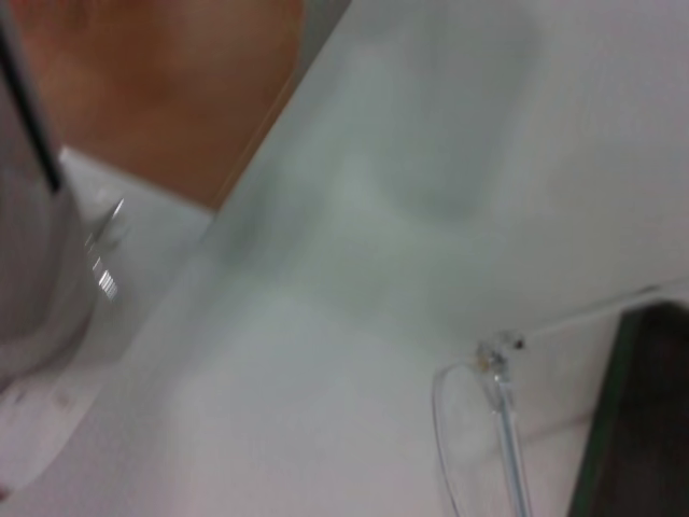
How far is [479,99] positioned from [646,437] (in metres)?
0.193

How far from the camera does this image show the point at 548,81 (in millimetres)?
380

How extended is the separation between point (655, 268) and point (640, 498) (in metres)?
0.124

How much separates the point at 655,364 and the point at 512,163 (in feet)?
0.409

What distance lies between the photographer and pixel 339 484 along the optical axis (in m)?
0.286

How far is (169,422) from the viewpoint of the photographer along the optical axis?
27.8 cm

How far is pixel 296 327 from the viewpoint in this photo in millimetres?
301

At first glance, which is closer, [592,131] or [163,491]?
[163,491]

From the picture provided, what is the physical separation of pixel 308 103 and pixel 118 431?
0.183m

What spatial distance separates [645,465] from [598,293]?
8.7cm

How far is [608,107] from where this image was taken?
15.13 inches

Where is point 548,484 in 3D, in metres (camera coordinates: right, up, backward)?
(0.090, -0.103, -0.302)

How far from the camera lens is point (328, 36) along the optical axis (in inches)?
14.16

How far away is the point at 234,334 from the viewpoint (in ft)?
0.966

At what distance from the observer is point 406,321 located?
31.4 centimetres

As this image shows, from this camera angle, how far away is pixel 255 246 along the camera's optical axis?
12.19 inches

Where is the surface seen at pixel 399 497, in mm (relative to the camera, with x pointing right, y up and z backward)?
(21, -105, -290)

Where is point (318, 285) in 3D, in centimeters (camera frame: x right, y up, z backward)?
(-1.6, -1.2, -31.0)

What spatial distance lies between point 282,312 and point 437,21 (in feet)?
0.658
